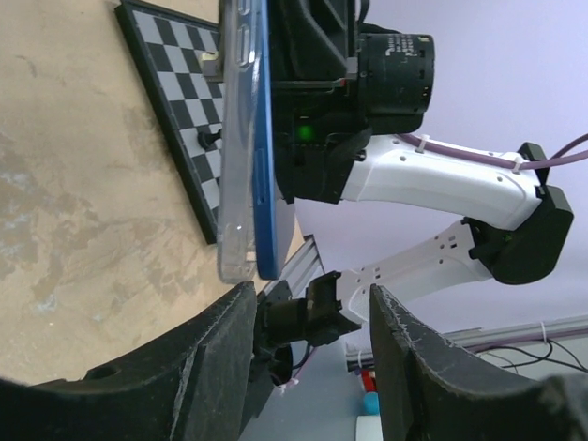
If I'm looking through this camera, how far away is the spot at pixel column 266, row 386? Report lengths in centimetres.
58.1
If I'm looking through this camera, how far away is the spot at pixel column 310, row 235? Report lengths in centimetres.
89.3
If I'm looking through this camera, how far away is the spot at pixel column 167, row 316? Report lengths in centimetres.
45.3
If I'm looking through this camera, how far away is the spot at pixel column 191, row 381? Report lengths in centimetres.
7.9
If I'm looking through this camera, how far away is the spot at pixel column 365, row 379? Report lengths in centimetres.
94.8
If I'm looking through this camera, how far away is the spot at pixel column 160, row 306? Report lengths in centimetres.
44.7
